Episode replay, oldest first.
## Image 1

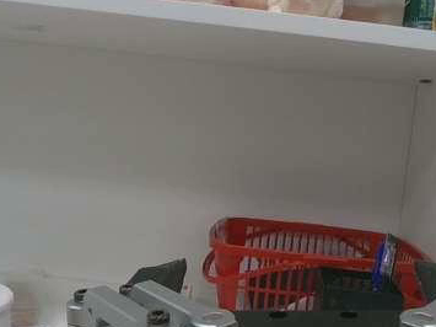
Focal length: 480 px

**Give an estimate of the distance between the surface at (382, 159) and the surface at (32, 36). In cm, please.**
49.0 centimeters

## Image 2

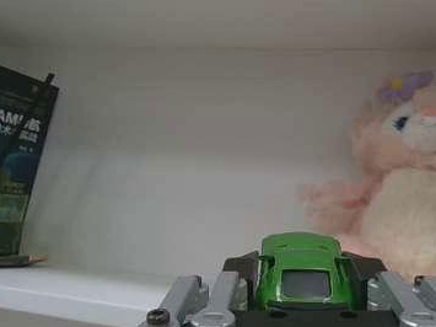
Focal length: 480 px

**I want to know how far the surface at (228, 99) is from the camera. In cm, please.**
66.7 centimeters

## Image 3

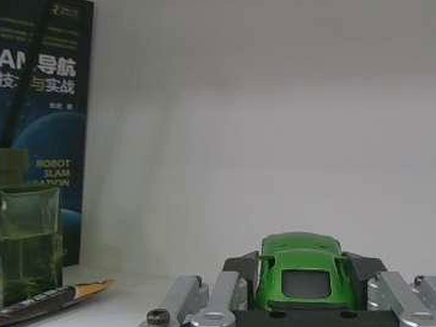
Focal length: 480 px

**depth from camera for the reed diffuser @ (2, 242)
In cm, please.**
35.2 centimeters

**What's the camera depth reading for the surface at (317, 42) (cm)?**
35.7 centimeters

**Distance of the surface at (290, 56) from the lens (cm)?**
36.9 centimeters

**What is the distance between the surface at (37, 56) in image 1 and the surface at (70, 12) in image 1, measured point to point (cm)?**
25.7 centimeters

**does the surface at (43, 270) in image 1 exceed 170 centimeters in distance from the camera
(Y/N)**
N

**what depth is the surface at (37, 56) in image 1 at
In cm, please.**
69.6 centimeters

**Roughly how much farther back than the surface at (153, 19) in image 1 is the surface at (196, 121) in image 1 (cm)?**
22.8 centimeters

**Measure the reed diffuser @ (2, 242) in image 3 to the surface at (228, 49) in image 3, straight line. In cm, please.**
22.2 centimeters

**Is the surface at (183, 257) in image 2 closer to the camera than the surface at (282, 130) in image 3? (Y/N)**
N

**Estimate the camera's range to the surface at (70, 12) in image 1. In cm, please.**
46.4 centimeters

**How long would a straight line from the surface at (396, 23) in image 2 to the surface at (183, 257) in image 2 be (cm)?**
39.9 centimeters

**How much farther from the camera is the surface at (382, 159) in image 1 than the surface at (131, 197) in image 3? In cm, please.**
19.5 centimeters

